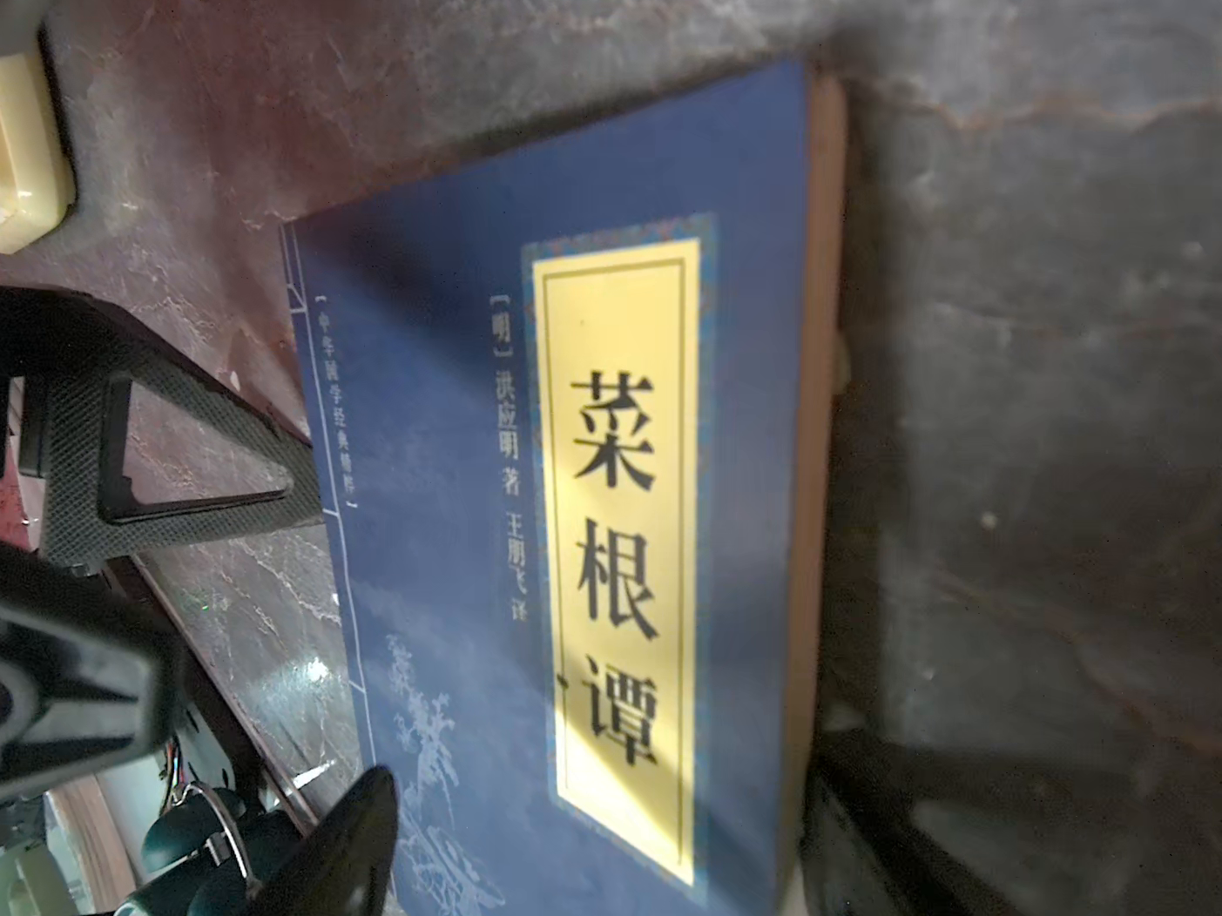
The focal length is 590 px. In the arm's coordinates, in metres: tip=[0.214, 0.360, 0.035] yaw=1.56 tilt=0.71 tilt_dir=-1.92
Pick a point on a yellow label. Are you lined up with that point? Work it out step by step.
Yellow label: at (619, 298)
Going straight down, the gripper lands at: (620, 781)
Error right in the picture ≈ 0.000 m
Error up in the picture ≈ 0.074 m
Picture right, in the arm's axes = (cos(yaw), sin(yaw)) = (cos(1.56), sin(1.56)) = (0.011, 1.000)
Picture up, in the arm's axes = (-sin(yaw), cos(yaw)) = (-1.000, 0.011)
Move = error right × picture right + error up × picture up = 0.000 × (0.011, 1.000) + 0.074 × (-1.000, 0.011) = (-0.074, 0.001) m
Goal = tip + move = (0.214, 0.360) + (-0.074, 0.001) = (0.140, 0.361) m
Distance to move = √((-0.074)² + 0.001²) = 0.074 m
Lined up (within 0.02 m)? 0.074 ≥ 0.02, so no
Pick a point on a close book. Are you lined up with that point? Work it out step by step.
Close book: at (567, 316)
Going straight down, the gripper lands at: (620, 781)
Error right in the picture ≈ -0.010 m
Error up in the picture ≈ 0.072 m
Picture right, in the arm's axes = (cos(yaw), sin(yaw)) = (cos(1.56), sin(1.56)) = (0.011, 1.000)
Picture up, in the arm's axes = (-sin(yaw), cos(yaw)) = (-1.000, 0.011)
Move = error right × picture right + error up × picture up = -0.010 × (0.011, 1.000) + 0.072 × (-1.000, 0.011) = (-0.072, -0.009) m
Goal = tip + move = (0.214, 0.360) + (-0.072, -0.009) = (0.142, 0.351) m
Distance to move = √((-0.072)² + (-0.009)²) = 0.073 m
Lined up (within 0.02 m)? 0.073 ≥ 0.02, so no
